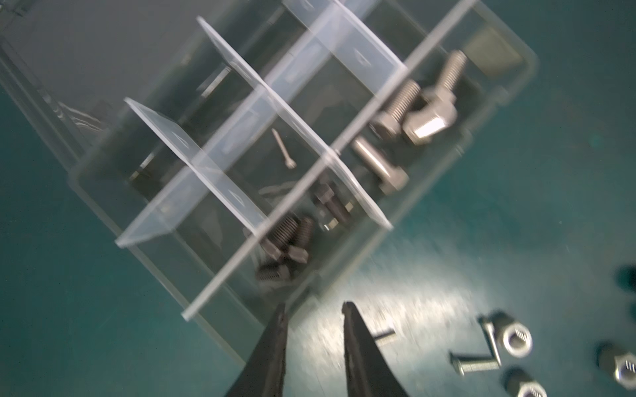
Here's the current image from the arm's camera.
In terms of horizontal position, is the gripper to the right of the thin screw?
yes

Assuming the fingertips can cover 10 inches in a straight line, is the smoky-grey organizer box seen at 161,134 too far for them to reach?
no

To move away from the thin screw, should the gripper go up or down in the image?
down

